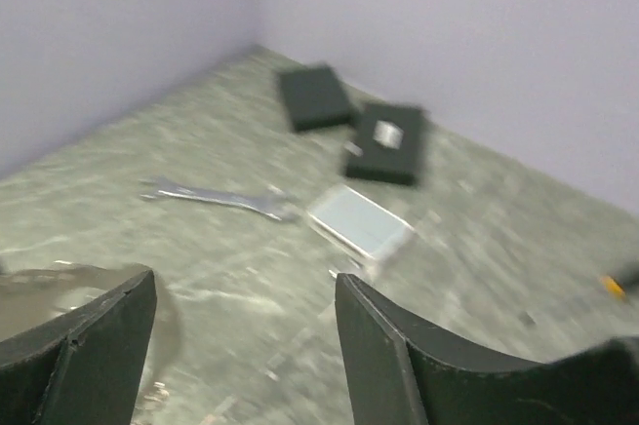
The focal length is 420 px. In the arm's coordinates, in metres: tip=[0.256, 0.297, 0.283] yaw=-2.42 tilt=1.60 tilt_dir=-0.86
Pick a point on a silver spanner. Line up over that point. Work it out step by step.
Silver spanner: at (273, 206)
Going straight down, the gripper lands: below the picture
Error right in the picture ≈ -0.008 m
Error up in the picture ≈ 0.306 m
Picture right, in the arm's axes = (cos(yaw), sin(yaw)) = (cos(-2.42), sin(-2.42)) = (-0.751, -0.661)
Picture up, in the arm's axes = (-sin(yaw), cos(yaw)) = (0.661, -0.751)
Move = error right * picture right + error up * picture up = -0.008 * (-0.751, -0.661) + 0.306 * (0.661, -0.751) = (0.208, -0.225) m
Target = tip + move = (0.256, 0.297) + (0.208, -0.225) = (0.464, 0.072) m
Distance to move = sqrt(0.208^2 + (-0.225)^2) = 0.306 m
Lined up to begin with (within 0.02 m)? 0.306 >= 0.02, so no
